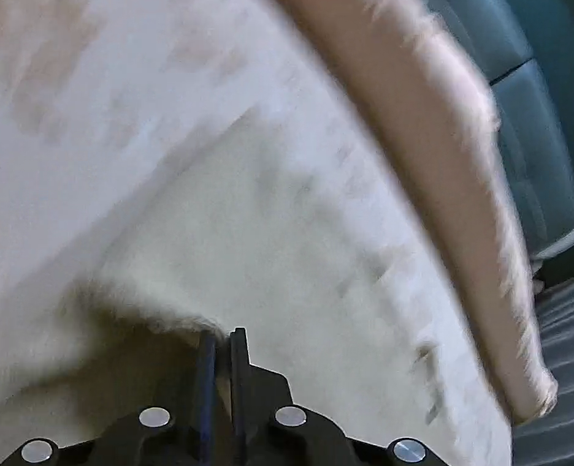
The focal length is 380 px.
### I'd like the distance from the camera to the spot at pixel (82,106).
Around 17.6 cm.

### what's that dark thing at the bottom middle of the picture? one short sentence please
it's the robot's black gripper.

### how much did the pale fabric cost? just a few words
can't tell from the photo

### how far between the point at (409,82) and the spot at pixel (188,278)
54.1 cm

### Please tell me whether the point at (409,82) or the spot at pixel (368,315) is farther from the camera.
The point at (409,82) is further away.

### What distance separates the spot at pixel (145,124) from the camera?
The depth is 21.1 cm.

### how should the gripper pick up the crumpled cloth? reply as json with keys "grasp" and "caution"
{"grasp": "pinch a raised fold between the fingers and lift slowly", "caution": "don't pinch the patterned fabric underneath along with it"}

